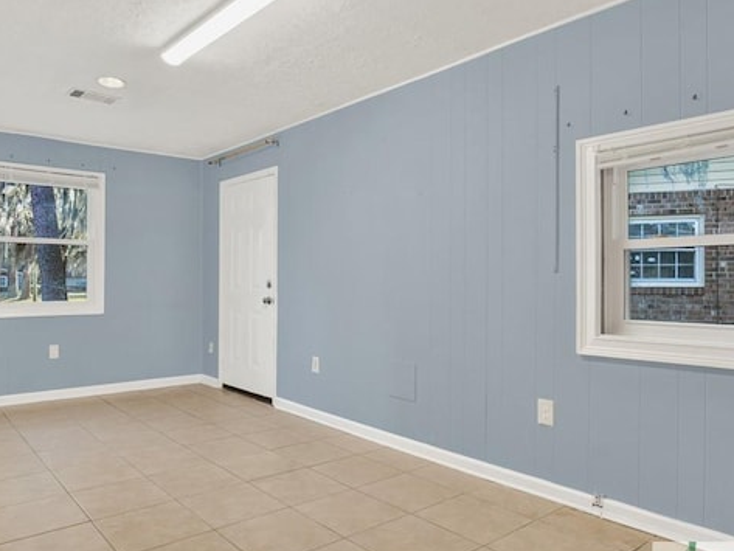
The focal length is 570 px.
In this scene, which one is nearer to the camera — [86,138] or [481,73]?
[481,73]

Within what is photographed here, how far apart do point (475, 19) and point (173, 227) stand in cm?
387

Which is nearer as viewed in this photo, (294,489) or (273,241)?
(294,489)

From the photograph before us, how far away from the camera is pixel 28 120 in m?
4.31

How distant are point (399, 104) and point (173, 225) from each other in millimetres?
2989

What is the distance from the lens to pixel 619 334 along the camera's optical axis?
111 inches

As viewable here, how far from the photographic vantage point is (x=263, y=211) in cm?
502

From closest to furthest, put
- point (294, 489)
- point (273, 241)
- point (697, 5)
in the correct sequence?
point (697, 5) < point (294, 489) < point (273, 241)

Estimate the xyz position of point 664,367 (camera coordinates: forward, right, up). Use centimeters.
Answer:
(258, 128, -39)

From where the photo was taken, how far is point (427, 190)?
11.7ft

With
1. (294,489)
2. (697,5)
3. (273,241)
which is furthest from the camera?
(273,241)

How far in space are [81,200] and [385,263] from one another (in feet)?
10.4

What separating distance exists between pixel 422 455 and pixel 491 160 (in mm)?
1801

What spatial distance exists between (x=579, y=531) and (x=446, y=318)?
129 centimetres

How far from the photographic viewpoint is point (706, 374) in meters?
2.46

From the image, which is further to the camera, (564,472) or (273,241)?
(273,241)

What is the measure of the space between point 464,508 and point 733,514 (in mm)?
1070

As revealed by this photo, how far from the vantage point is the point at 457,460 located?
334 cm

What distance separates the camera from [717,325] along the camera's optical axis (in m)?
2.55

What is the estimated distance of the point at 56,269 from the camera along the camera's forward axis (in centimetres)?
499

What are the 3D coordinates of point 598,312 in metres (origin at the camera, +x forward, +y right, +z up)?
(2.78, 1.08, -0.17)

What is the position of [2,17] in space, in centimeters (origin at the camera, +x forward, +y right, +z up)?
(257, -174, 123)

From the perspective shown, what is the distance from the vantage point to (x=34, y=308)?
4.80 m
